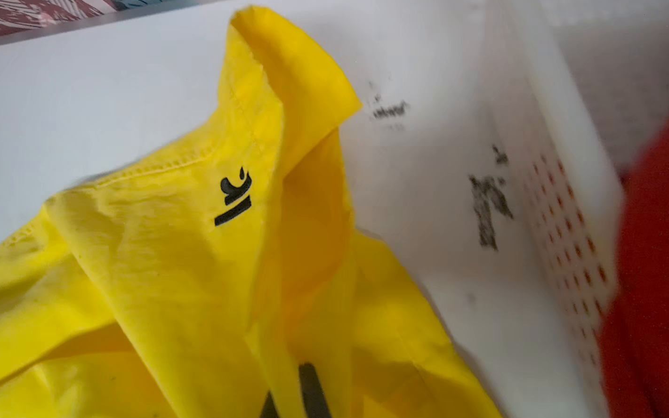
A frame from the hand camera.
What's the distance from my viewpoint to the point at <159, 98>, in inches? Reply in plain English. From the look of it, the point at <159, 98> is 10.1 inches from the camera.
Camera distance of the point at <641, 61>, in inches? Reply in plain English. The range from the camera to the point at <641, 61> is 9.5 inches.
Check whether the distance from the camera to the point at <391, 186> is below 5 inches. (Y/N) N.
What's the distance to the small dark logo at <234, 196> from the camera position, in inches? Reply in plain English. From the lens, the small dark logo at <234, 196> is about 7.6 inches away.
